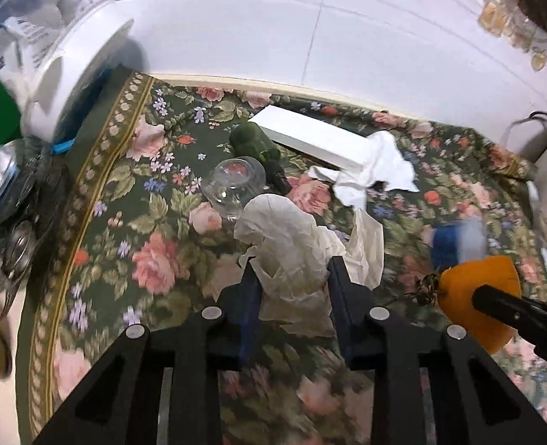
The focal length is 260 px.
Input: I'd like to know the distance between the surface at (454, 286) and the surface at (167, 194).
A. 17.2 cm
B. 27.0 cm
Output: B.
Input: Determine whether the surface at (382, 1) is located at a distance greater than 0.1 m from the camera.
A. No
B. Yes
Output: B.
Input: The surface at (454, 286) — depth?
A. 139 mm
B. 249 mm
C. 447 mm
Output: A.
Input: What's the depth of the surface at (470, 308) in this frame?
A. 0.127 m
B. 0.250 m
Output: A.
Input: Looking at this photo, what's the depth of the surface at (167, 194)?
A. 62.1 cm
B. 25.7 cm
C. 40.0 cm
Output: B.
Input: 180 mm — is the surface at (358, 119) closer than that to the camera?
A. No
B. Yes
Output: A.
